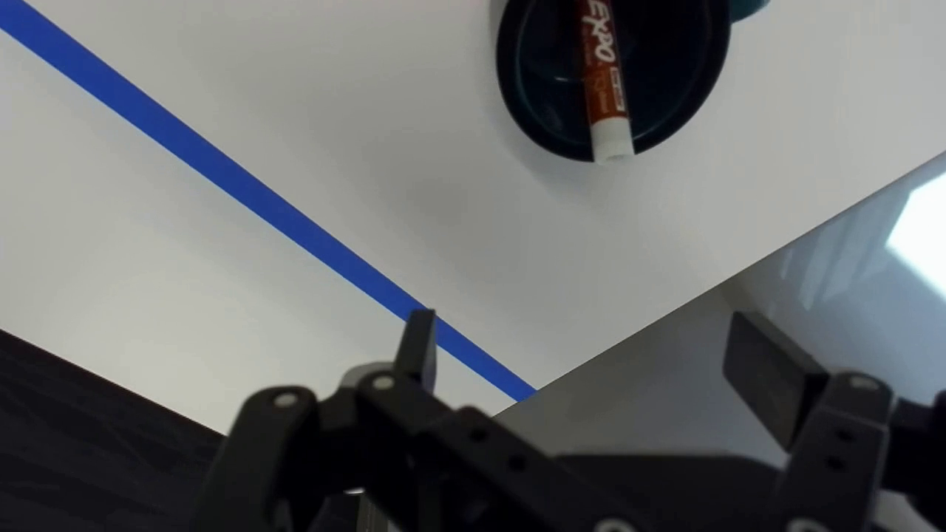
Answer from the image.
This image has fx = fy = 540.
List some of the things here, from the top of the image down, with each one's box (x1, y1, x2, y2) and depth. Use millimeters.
- brown expo marker: [578, 0, 633, 164]; 245 mm
- dark teal mug: [497, 0, 768, 161]; 265 mm

